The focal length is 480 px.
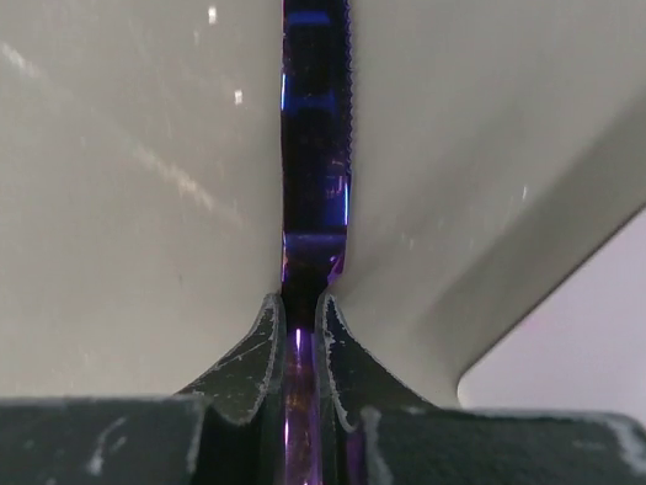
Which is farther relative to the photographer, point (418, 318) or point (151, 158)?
point (418, 318)

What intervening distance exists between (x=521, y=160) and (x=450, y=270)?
3.8cm

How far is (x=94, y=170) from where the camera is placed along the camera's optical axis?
0.135 m

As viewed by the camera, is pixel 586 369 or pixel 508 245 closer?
pixel 586 369

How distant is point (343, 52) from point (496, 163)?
2.12 inches

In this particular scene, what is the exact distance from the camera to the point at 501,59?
0.129 m

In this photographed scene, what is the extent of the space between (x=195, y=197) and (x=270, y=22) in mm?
52

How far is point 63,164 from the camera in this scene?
0.134 meters

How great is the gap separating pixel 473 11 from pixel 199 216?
0.093m

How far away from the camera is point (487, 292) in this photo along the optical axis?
0.154 m

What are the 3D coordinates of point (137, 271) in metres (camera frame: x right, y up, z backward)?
(-0.057, -0.009, -0.147)

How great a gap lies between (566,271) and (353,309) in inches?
2.68

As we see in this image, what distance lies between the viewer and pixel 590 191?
0.469 ft

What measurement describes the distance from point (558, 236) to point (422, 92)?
0.062 m

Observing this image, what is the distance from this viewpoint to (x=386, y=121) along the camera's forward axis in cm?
13.4

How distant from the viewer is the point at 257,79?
0.129m

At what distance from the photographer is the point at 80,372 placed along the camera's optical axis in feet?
0.520

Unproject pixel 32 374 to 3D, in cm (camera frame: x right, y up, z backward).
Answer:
(-9.7, -4.4, -15.8)

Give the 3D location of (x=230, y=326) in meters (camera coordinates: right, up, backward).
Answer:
(-0.030, -0.027, -0.155)

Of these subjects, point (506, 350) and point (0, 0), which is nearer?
point (0, 0)

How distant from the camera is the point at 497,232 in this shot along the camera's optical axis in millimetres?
146
